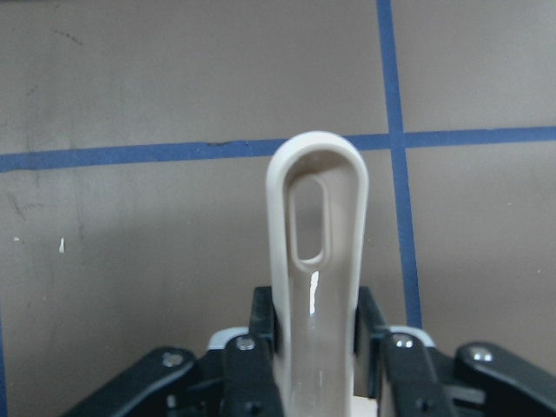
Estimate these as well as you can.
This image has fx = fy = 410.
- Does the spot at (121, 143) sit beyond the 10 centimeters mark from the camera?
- yes
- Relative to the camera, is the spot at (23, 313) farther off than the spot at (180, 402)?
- yes
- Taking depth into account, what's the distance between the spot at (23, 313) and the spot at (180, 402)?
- 16.5 centimeters
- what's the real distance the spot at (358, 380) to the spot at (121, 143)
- 19.3 centimeters
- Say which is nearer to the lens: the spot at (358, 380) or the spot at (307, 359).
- the spot at (307, 359)
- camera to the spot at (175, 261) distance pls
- 23.0 centimeters
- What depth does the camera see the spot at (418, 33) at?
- 25.9 centimeters
